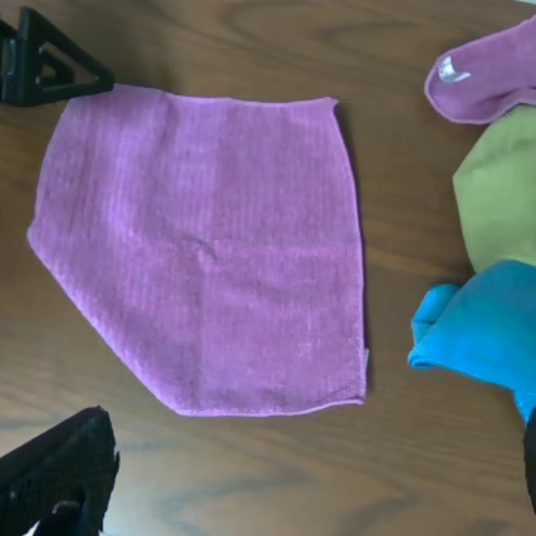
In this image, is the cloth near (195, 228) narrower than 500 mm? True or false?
True.
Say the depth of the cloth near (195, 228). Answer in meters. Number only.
0.44
